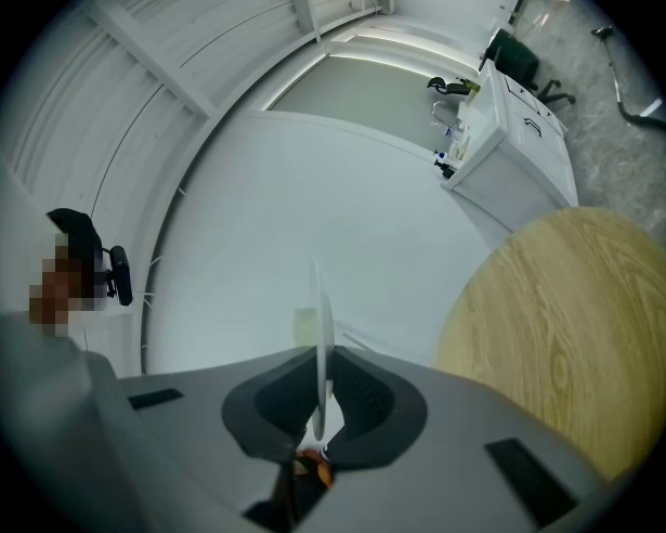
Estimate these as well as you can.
### What's the depth of pixel x=390, y=257 in this frame?
(a) 41 cm (b) 84 cm (c) 21 cm (d) 169 cm
b

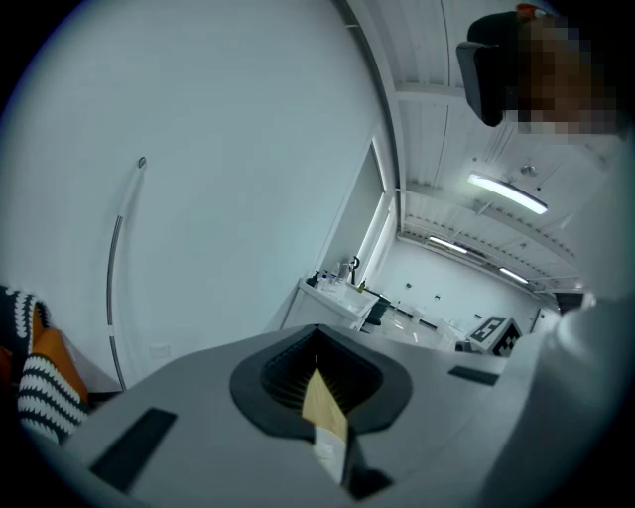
### What's the depth of pixel x=433, y=276 in this frame?
(a) 413 cm (b) 671 cm (c) 255 cm
a

